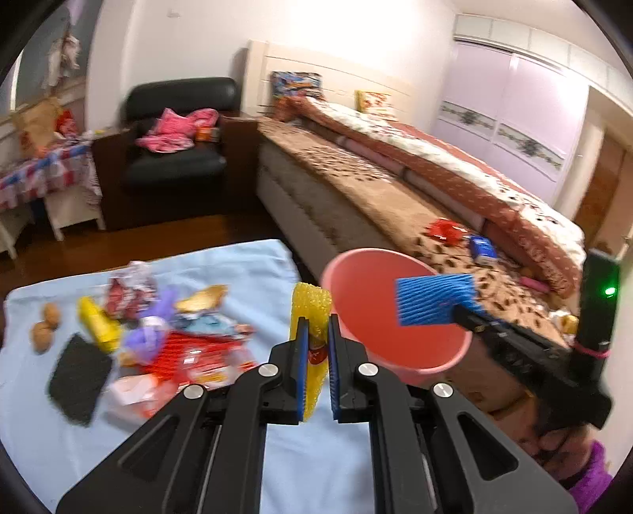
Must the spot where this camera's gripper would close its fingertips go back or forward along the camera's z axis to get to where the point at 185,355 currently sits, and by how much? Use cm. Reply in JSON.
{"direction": "forward", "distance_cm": 6.6}

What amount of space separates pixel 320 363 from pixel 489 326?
0.454ft

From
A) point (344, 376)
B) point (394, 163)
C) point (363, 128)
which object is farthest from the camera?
point (363, 128)

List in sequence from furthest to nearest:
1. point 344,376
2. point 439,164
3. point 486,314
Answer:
1. point 439,164
2. point 486,314
3. point 344,376

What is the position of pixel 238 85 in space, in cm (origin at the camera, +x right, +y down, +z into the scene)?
(-59.0, -130.7, 139.8)

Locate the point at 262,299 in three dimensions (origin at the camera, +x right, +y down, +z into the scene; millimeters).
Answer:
(-71, 52, 310)

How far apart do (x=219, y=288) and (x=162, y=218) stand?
115.4cm

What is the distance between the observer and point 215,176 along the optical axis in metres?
1.144

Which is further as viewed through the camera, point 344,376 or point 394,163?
point 394,163

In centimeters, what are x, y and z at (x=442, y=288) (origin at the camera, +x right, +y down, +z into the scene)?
(12.3, 2.7, 21.6)

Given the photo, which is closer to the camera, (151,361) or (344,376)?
(344,376)

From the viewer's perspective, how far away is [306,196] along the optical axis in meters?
0.887

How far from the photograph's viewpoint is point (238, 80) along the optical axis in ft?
4.596

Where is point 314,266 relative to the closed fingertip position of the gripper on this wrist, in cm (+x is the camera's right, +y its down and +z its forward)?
(-1.2, -1.2, 80.4)

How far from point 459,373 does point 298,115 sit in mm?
1568

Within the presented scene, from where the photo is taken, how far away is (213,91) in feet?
4.103

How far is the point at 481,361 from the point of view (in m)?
0.382

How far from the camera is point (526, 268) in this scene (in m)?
0.452

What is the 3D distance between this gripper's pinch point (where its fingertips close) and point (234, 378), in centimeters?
12.7

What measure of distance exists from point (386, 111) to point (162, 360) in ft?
7.650

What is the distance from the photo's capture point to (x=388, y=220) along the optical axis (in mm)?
571

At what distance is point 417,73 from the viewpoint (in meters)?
1.939

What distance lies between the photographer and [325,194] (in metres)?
0.779

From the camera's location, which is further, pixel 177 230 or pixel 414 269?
pixel 177 230

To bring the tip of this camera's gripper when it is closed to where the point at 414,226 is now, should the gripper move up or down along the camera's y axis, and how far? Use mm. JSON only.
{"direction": "up", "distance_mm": 117}

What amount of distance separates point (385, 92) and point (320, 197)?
1.939 m

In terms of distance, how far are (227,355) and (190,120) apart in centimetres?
150.5
